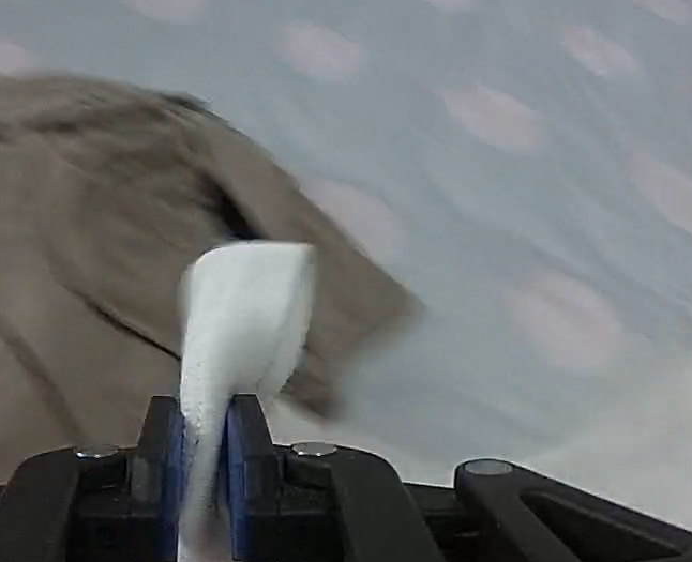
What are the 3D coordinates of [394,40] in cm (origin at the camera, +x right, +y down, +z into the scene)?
(4.4, -20.0, 64.5)

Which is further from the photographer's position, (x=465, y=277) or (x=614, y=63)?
(x=614, y=63)

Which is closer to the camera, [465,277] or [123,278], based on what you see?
[123,278]

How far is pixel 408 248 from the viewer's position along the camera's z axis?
0.497 metres

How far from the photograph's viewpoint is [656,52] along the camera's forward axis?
0.715 m

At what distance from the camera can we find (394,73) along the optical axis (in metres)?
0.615

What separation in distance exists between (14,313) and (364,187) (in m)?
0.265

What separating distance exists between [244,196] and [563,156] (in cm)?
27.5

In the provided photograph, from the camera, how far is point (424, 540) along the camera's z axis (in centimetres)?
8.4

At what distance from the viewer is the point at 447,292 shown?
1.576ft

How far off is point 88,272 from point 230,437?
0.820 ft

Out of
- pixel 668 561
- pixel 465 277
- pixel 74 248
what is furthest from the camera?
pixel 465 277

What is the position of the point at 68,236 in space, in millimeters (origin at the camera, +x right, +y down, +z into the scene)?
(-128, -20, 352)

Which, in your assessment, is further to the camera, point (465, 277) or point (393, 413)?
point (465, 277)

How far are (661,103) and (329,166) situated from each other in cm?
32.9

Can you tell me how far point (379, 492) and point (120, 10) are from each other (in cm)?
61.3

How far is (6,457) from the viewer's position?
0.299 m

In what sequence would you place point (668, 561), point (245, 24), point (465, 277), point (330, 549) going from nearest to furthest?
point (668, 561) < point (330, 549) < point (465, 277) < point (245, 24)

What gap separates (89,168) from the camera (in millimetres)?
377

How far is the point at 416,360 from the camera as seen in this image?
0.445 metres

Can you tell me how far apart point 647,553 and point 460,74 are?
583 mm

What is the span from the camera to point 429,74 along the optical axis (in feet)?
2.038

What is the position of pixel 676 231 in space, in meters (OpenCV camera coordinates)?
(0.246, -0.032, 0.553)
